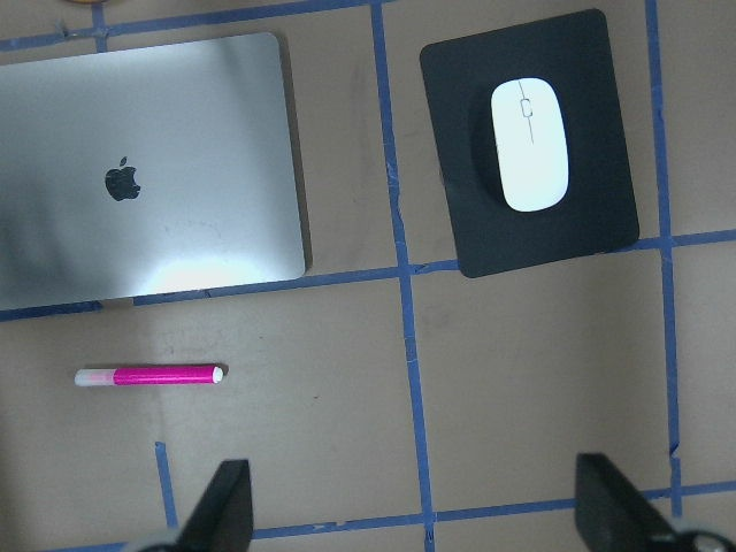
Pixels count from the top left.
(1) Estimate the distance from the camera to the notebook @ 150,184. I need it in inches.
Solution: Depth: 18.9 inches.
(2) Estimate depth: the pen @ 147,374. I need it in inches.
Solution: 19.3 inches from the camera.
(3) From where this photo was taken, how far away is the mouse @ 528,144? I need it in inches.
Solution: Looks like 17.9 inches.
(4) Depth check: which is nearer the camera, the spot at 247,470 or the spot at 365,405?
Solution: The spot at 247,470, it seems.
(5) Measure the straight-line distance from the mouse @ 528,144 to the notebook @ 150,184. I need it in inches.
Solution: approx 13.2 inches
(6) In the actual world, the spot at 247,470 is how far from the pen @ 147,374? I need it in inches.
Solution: Straight line: 15.3 inches.
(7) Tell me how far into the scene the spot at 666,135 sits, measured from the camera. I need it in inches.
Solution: Estimated at 18.8 inches.
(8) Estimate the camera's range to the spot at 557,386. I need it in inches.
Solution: Close to 19.7 inches.
